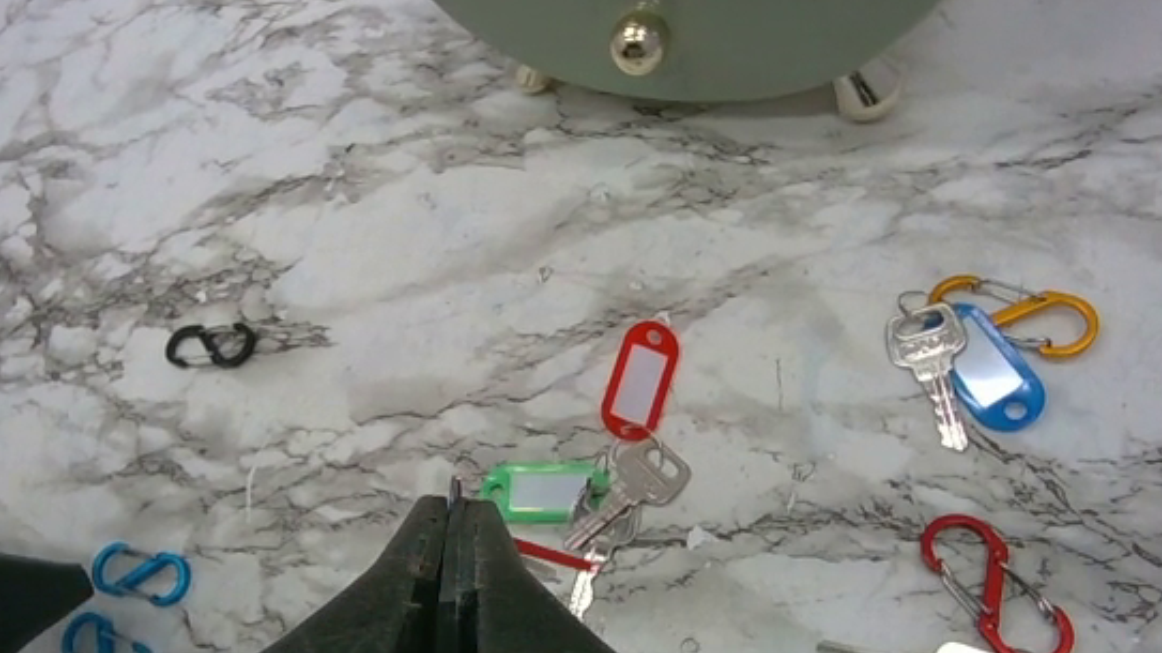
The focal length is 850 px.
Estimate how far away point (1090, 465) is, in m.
0.26
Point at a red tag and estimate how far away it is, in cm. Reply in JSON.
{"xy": [632, 405], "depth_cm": 31.7}
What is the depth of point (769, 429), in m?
0.30
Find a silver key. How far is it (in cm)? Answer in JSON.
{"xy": [927, 350], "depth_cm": 29.0}
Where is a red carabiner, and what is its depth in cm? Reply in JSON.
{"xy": [985, 606], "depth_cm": 24.7}
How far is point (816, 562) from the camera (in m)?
0.28
